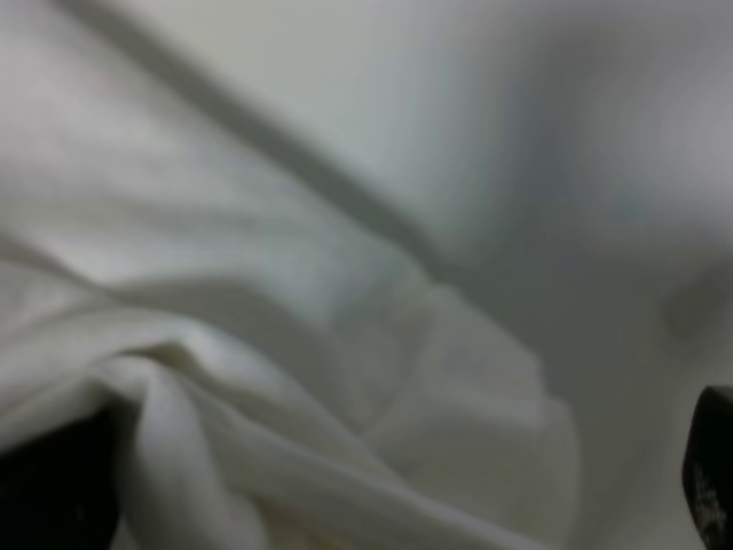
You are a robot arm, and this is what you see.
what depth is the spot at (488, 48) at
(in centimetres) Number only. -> 17.7
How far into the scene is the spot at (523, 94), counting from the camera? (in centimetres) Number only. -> 17.9
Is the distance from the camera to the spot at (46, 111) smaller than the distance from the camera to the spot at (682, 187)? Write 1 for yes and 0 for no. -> 1
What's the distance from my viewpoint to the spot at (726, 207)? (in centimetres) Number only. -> 19.1
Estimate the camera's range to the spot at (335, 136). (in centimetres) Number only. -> 16.9
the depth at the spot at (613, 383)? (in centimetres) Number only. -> 18.4
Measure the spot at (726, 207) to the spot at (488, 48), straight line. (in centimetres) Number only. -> 7.9
